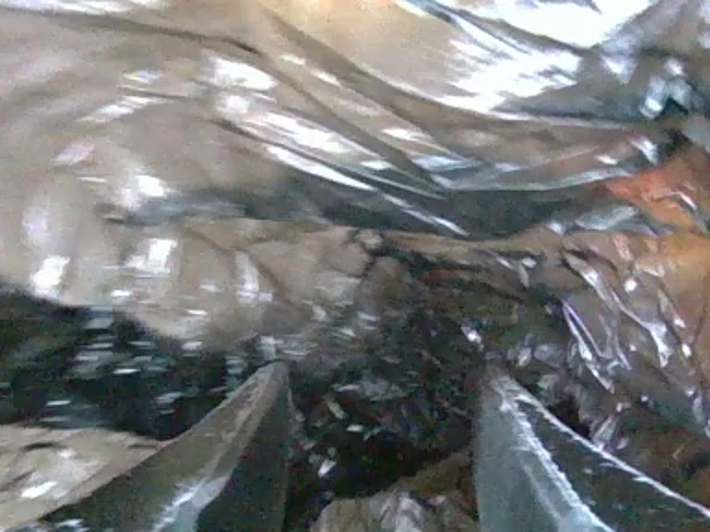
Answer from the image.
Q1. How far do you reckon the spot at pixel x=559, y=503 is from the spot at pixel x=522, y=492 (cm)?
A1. approx 2.0 centimetres

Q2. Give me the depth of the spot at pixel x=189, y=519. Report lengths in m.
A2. About 0.081 metres from the camera.

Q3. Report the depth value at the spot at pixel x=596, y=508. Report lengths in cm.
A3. It's 8.0 centimetres away.

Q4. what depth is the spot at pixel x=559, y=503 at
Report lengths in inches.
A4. 3.3 inches.

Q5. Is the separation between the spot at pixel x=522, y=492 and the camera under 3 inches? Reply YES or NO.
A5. NO

